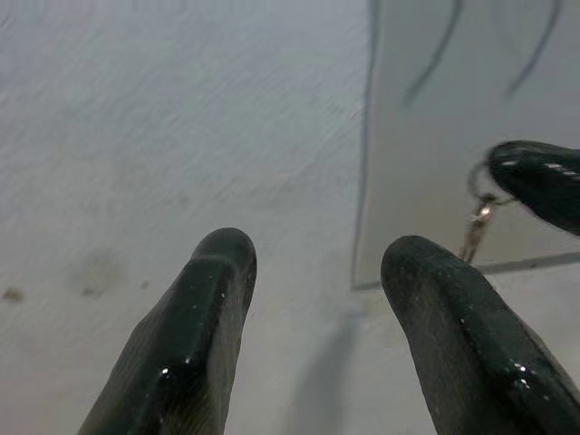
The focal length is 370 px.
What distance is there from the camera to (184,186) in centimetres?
17.5

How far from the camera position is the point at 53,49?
14.2 centimetres

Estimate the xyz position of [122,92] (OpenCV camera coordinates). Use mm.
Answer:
(-71, -52, 154)

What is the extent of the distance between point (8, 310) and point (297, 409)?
18.0 cm

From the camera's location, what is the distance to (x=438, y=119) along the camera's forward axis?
192mm

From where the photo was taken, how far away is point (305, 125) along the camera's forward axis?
0.180m

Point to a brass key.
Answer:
(478, 220)

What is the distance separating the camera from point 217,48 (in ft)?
0.513

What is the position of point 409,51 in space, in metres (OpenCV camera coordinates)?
(0.056, -0.079, 0.175)

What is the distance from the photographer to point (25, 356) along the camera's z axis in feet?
0.615

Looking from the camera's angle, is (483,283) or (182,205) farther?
(182,205)

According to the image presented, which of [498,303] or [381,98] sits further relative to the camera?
[381,98]

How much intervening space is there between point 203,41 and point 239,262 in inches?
4.44

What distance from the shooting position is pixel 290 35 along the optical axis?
16.2 centimetres

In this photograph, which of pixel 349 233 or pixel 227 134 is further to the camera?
pixel 349 233

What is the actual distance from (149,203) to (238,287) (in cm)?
11.3

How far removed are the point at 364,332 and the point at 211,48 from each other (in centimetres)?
18.8

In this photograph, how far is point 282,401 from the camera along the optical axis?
9.61 inches
